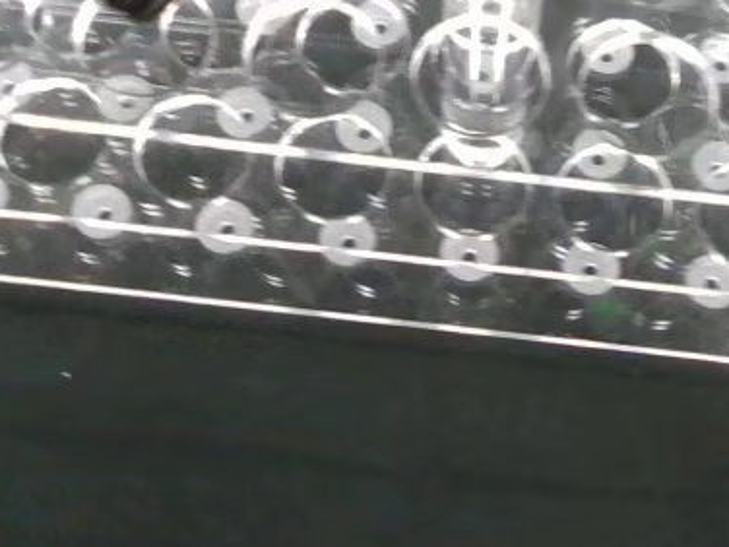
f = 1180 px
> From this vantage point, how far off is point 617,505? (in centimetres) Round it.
22 centimetres
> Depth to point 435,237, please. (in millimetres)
234 millimetres
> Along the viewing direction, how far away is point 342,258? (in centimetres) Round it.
23 centimetres
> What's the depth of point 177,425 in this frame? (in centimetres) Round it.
23 centimetres
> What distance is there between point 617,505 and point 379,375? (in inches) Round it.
2 inches
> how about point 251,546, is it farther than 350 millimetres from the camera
no
